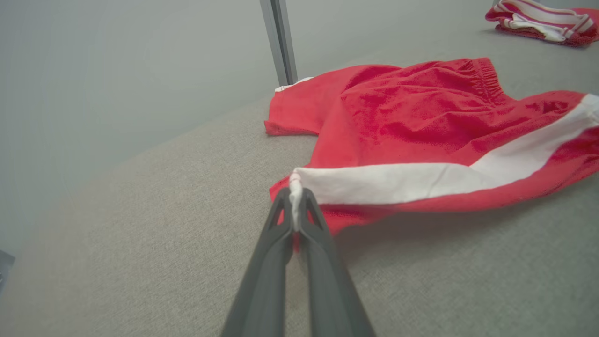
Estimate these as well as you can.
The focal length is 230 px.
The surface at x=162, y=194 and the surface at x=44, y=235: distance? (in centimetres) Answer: roughly 16.1 centimetres
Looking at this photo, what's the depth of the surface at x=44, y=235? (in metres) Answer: roughly 0.259 metres
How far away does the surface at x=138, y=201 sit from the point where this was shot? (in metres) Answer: roughly 0.257 metres
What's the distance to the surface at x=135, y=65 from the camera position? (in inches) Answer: roughly 19.8 inches
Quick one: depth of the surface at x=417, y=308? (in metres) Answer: roughly 0.141 metres
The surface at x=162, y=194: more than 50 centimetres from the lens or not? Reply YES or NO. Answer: NO
